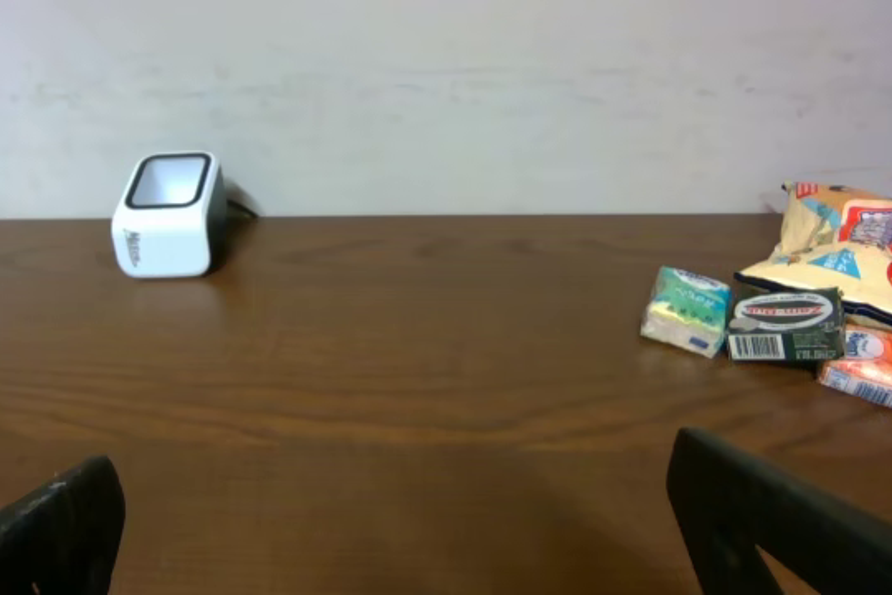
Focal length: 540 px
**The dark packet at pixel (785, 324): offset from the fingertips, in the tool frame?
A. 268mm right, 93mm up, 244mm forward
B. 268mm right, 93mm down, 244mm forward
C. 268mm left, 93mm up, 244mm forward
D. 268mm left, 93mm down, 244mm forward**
B.

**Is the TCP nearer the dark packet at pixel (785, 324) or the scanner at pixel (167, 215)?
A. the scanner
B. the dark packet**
B.

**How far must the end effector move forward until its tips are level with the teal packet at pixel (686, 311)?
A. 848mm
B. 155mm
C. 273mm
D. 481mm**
C.

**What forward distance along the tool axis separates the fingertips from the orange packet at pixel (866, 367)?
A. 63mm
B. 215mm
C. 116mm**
B.

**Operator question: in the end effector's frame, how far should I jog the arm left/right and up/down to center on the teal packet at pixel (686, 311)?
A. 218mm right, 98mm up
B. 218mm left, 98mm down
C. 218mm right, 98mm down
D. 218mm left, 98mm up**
C.

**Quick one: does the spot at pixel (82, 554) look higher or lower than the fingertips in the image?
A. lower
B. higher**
A.

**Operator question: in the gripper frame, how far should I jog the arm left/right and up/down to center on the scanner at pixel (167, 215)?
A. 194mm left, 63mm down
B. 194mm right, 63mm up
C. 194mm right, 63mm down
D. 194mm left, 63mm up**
A.

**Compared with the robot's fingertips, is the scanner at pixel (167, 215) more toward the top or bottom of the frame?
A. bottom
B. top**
B.

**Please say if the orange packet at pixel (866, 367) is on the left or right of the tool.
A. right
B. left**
A.

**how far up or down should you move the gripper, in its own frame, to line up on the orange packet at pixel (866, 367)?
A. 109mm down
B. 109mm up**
A.

